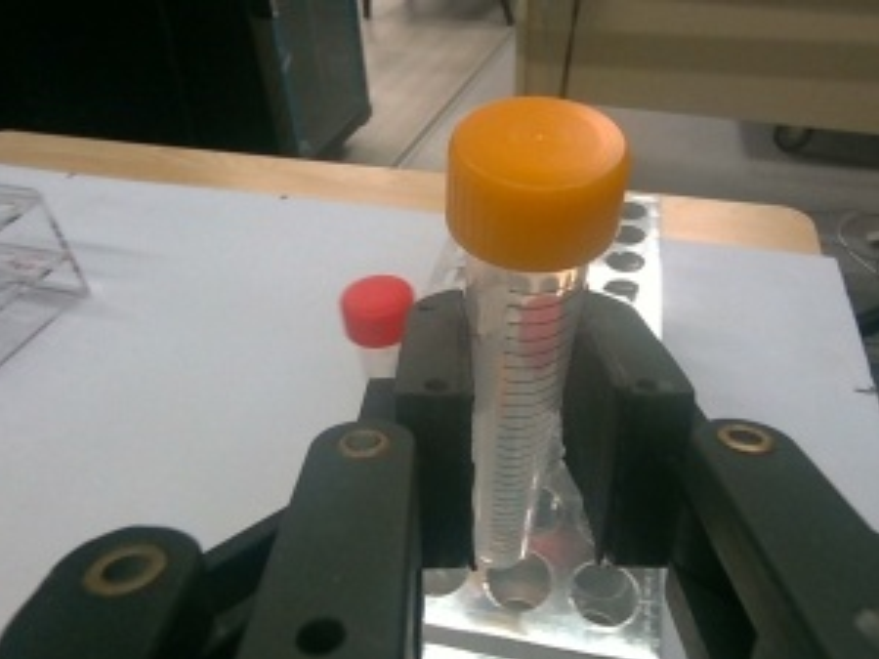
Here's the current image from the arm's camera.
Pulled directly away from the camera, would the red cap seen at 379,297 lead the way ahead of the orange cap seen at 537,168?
Yes.
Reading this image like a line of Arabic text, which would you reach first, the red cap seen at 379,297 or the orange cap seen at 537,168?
The orange cap.
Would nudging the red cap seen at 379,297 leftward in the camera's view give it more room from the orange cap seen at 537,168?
Yes.
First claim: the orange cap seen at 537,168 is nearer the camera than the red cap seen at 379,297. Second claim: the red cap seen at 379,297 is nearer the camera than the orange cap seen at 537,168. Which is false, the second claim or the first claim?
The second claim.
